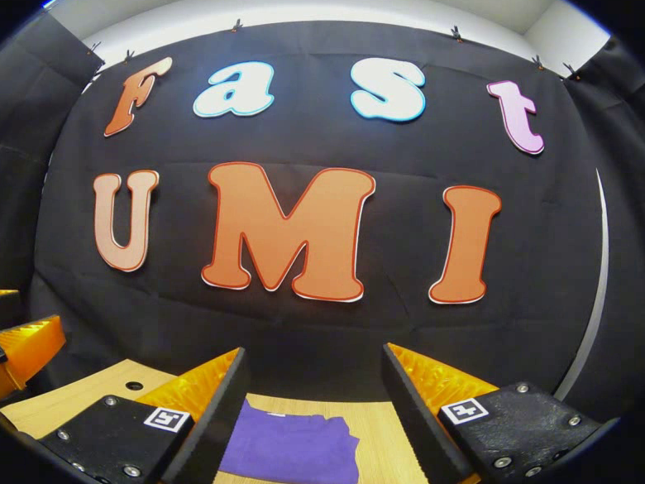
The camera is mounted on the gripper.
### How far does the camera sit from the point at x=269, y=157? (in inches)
20.2

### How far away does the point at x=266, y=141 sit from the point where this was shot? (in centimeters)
51.5

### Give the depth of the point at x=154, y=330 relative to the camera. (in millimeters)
552

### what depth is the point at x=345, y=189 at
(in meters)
0.509

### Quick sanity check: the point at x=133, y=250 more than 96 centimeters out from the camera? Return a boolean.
False

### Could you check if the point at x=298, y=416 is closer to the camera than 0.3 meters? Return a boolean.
False

